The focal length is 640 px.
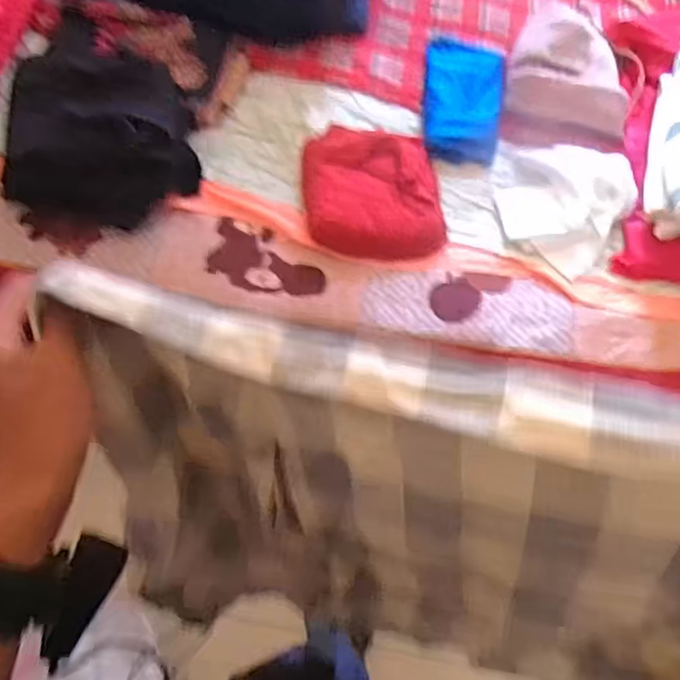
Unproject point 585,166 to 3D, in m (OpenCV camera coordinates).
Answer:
(0.446, -0.315, 1.166)

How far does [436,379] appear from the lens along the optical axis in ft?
1.048

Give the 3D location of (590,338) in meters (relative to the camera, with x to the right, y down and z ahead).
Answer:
(0.426, -0.002, 1.096)

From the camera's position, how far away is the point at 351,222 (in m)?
1.089

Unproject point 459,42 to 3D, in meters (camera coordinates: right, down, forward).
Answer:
(0.250, -0.624, 1.349)

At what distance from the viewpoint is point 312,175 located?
1.144 meters

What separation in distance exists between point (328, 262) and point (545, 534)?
2.538 feet

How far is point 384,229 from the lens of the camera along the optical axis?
3.582 feet

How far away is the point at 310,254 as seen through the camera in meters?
1.117

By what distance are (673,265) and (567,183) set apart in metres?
0.234

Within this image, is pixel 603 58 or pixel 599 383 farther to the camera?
pixel 603 58

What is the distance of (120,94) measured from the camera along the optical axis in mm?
1148

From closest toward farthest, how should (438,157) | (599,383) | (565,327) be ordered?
(599,383) → (565,327) → (438,157)

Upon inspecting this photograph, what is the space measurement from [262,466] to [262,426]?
0.050 meters

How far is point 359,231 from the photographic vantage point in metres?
1.088

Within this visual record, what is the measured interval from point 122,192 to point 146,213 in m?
0.051

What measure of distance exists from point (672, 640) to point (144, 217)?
3.208 feet

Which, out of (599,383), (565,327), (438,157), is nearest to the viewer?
(599,383)

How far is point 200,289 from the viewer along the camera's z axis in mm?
1084

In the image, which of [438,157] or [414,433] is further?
[438,157]

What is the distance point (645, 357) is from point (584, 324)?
0.111m

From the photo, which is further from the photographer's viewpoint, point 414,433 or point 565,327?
point 565,327

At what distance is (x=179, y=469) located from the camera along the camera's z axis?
50.6cm
